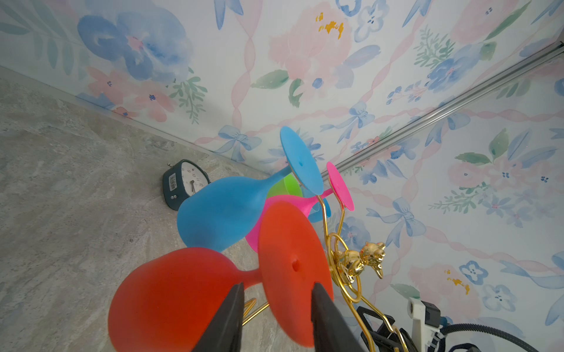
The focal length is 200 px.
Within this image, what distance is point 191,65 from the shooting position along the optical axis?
37.9 centimetres

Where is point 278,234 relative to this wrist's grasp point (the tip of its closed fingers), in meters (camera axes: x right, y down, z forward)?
(0.001, -0.022, 0.019)

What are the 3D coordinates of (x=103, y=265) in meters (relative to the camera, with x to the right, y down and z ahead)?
(-0.248, 0.113, 0.282)

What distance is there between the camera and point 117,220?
31.9cm

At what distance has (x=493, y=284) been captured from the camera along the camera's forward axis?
0.587 metres

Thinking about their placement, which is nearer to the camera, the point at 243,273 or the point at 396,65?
the point at 243,273

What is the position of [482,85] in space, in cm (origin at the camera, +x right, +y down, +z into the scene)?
(70.4, -30.7, 68.0)

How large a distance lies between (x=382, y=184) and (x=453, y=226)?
0.260 m

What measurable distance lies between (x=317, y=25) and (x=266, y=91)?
16.3 cm

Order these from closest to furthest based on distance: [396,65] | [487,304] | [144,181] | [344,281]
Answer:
1. [344,281]
2. [144,181]
3. [396,65]
4. [487,304]

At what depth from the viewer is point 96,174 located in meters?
0.323

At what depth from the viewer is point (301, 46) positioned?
410 mm

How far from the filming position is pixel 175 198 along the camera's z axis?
0.379 m

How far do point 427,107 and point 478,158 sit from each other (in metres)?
0.230

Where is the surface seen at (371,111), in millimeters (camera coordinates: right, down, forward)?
(313, -217, 660)

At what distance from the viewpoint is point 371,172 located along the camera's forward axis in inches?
33.82

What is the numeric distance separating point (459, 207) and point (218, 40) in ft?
2.794

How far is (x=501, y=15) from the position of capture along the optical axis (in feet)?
1.576

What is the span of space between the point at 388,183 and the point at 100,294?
895 mm

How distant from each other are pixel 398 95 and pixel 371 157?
0.288 meters

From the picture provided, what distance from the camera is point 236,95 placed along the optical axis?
0.465 meters

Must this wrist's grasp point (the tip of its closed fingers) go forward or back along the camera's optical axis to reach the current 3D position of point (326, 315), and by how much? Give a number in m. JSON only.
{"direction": "back", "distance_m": 0.023}

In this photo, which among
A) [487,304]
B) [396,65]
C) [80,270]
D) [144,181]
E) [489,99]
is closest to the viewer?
[80,270]

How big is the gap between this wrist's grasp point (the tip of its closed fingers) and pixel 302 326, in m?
0.021

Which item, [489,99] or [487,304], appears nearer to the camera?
[487,304]

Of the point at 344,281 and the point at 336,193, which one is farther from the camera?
the point at 336,193

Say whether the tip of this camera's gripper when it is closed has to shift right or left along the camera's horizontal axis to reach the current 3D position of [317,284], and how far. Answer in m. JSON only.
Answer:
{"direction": "right", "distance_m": 0.019}
